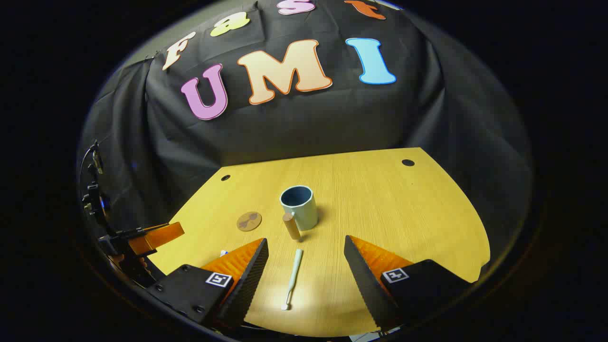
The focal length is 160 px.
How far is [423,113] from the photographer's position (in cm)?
49.0

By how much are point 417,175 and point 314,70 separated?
59.3 cm

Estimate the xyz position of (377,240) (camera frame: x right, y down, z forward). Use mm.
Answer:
(156, 157, 270)

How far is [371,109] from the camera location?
1.783 ft

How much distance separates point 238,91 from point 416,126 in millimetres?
831

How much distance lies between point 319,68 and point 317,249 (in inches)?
27.34

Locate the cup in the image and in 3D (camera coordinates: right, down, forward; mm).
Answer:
(299,206), at (-9, 70, 296)

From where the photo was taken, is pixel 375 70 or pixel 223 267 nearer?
pixel 223 267

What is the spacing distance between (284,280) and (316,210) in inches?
7.62

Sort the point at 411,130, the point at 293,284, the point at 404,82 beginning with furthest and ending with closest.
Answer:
1. the point at 411,130
2. the point at 404,82
3. the point at 293,284

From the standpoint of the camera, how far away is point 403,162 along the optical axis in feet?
1.625

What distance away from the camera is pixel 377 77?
45.4 cm

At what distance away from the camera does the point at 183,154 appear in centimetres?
68.9

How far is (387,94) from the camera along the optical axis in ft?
1.600

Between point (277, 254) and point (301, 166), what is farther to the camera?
point (301, 166)

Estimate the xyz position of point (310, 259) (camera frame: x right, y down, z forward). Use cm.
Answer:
(1.2, 19.8, 27.1)

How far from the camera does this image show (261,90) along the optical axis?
533 millimetres

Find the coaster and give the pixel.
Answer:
(249, 221)

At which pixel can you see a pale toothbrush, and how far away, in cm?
(292, 279), 22.9 cm

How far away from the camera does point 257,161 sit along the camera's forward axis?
2.475ft
